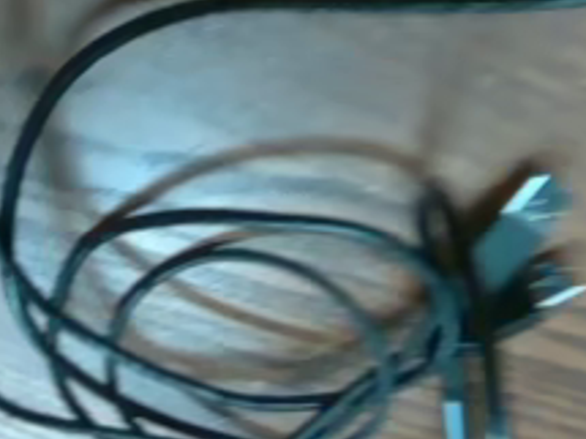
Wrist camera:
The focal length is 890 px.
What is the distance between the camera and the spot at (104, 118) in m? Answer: Around 0.248 m.
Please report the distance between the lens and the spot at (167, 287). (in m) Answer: Around 0.280 m.
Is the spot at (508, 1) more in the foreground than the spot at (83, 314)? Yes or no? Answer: Yes.
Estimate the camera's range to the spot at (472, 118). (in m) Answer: Around 0.244 m.
